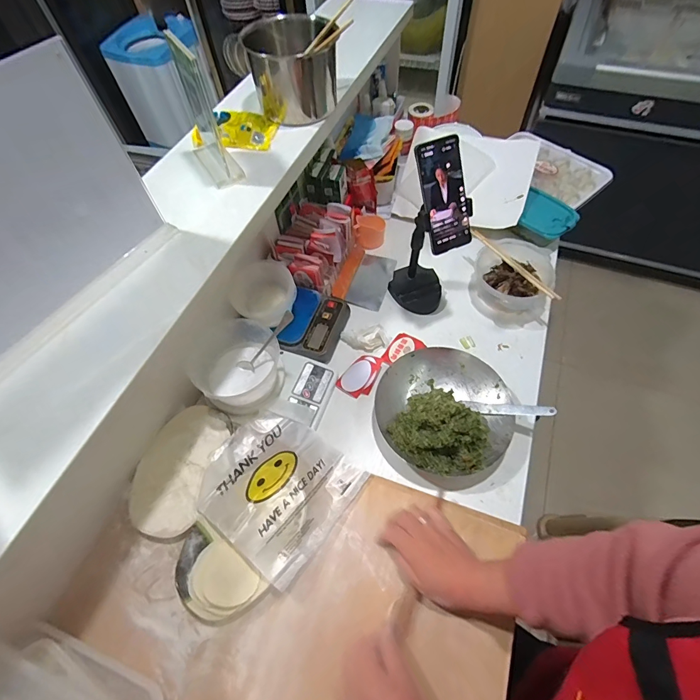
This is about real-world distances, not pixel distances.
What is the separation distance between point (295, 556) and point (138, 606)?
223mm

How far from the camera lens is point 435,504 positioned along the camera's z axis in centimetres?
55.4

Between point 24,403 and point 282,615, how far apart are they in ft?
1.334

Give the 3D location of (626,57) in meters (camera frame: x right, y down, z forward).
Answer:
(1.167, -1.236, 1.591)

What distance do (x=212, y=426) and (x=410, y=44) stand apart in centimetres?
196.6

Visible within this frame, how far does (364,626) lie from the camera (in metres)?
0.490

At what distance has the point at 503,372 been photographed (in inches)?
27.39

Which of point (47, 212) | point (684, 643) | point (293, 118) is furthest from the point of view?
point (293, 118)

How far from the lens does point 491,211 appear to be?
889 mm

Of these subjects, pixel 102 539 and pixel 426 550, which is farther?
pixel 102 539

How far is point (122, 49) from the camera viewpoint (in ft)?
5.849

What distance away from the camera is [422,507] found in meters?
0.545

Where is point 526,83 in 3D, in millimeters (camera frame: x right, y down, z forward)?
(754, -1134, 1605)

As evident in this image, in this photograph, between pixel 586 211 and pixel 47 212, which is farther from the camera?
pixel 586 211

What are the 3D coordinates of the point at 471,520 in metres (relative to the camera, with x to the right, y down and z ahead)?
(0.178, 0.249, 0.550)

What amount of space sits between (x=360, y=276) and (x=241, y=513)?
20.51 inches

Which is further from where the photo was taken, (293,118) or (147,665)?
(293,118)

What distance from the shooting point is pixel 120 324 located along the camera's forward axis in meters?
0.440

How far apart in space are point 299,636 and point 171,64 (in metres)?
2.294

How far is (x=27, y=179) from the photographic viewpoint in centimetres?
37.1

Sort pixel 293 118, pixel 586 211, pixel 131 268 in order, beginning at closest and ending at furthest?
pixel 131 268, pixel 293 118, pixel 586 211

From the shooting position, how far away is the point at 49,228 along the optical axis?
409mm

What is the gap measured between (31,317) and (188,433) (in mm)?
282
